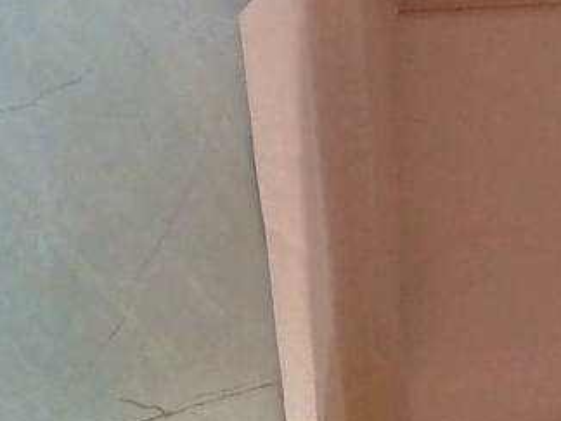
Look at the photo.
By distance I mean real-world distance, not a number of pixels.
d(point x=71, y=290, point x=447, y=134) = 65 millimeters
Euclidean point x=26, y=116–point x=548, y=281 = 90 millimeters
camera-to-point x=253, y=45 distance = 100 millimeters
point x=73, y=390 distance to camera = 112 millimeters
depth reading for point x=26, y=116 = 104 millimeters
